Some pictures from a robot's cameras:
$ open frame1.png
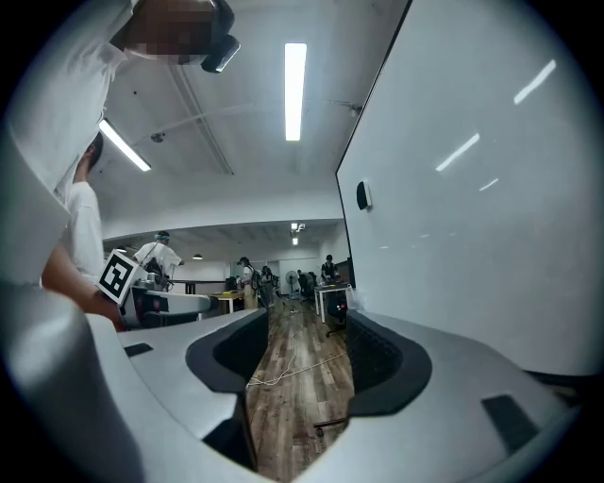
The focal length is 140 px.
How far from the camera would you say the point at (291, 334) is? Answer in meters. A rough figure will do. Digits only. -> 2.5
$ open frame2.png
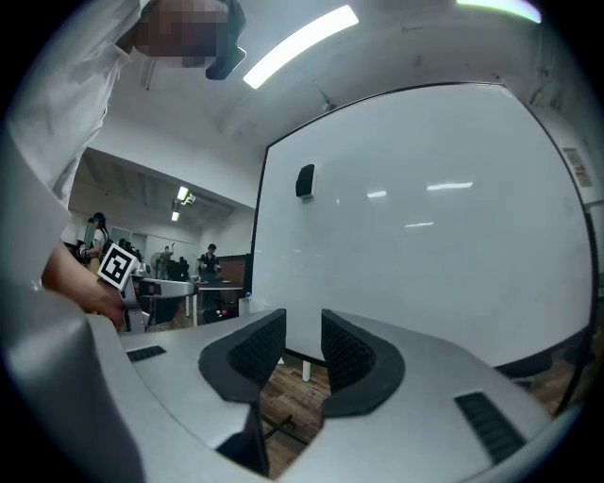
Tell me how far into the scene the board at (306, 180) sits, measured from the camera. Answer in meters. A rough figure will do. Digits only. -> 0.4
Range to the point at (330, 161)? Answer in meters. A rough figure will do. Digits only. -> 0.4
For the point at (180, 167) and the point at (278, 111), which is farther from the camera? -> point at (278, 111)
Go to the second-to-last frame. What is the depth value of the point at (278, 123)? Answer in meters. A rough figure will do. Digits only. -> 2.0
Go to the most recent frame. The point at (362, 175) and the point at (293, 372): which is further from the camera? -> point at (293, 372)
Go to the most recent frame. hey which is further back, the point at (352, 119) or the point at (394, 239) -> point at (352, 119)
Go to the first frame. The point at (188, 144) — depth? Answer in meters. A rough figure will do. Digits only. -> 2.0
